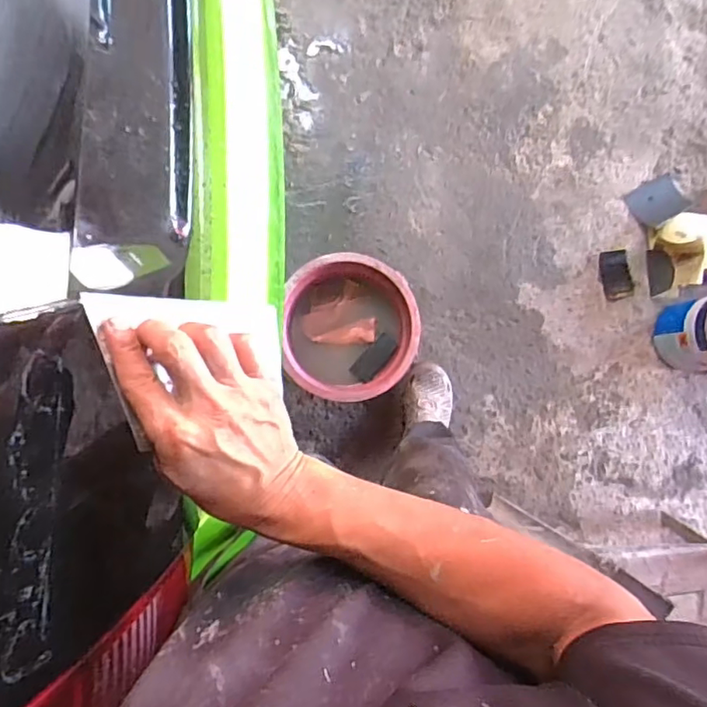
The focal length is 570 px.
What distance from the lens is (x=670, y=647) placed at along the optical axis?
0.911 ft

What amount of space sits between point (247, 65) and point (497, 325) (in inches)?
34.20

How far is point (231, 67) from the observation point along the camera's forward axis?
0.654 meters

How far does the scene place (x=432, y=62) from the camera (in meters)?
1.378

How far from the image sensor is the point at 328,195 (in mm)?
1341

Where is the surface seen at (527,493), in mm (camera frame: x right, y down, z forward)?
(422, 339, 1346)

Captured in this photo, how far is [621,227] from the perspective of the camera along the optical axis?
1411mm

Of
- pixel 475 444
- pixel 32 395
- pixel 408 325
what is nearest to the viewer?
pixel 32 395

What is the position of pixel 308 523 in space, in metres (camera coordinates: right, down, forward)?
(-0.028, 0.105, 0.348)

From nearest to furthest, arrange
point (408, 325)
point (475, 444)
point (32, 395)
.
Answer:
point (32, 395) → point (408, 325) → point (475, 444)

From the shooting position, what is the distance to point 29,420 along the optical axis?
30.3 cm

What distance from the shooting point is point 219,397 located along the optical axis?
332 mm

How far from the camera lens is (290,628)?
12.66 inches

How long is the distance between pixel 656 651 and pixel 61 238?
1.259 ft

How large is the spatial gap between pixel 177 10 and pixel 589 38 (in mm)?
1249

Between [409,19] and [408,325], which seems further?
[409,19]

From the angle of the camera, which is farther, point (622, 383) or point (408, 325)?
point (622, 383)

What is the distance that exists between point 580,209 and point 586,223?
3.8 centimetres

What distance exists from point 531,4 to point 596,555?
4.304 ft

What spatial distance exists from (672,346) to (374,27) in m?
1.040

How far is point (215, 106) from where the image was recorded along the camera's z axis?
638 mm

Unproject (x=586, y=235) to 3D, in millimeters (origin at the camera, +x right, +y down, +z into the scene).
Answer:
(580, -291, 1399)

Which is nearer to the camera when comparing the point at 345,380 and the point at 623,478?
the point at 345,380
